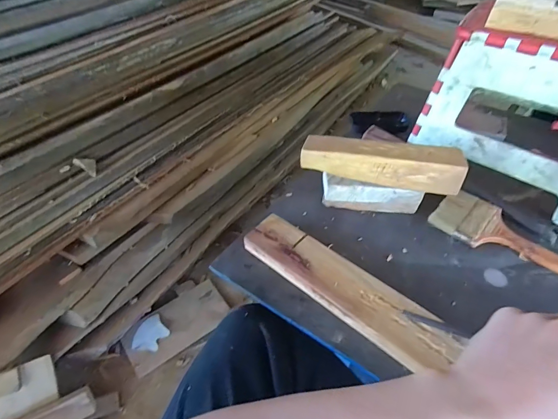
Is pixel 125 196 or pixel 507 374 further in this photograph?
pixel 125 196

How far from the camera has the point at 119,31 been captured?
1.208 m

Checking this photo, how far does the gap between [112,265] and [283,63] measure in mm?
1158

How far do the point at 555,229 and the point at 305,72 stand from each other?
1.445 meters

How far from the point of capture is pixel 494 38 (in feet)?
1.426

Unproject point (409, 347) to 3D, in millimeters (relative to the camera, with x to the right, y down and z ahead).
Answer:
(134, 141, 342)

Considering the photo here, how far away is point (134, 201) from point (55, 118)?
347 millimetres

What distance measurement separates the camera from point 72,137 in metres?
1.094

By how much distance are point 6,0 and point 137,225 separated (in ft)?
2.379

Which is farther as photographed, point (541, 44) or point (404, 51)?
point (404, 51)

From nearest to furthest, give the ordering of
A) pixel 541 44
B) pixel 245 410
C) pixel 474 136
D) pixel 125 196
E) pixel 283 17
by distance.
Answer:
pixel 245 410, pixel 541 44, pixel 474 136, pixel 125 196, pixel 283 17

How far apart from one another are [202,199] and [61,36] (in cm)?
69.4

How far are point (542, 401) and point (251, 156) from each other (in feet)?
4.243

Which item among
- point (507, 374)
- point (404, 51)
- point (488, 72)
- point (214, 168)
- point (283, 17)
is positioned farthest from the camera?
point (404, 51)

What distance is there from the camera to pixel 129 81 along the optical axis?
45.92 inches

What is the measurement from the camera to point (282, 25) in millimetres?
1582

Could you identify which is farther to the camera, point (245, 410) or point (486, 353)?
point (245, 410)

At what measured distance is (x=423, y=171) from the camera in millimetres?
429

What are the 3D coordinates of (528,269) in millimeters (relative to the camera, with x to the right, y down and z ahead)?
(322, 77, 431)

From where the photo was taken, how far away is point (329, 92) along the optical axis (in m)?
1.786

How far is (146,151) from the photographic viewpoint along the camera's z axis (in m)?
1.185

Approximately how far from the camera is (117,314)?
1057 mm

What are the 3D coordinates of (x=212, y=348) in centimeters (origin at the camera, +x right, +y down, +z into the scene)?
(-8.4, 17.5, 42.1)
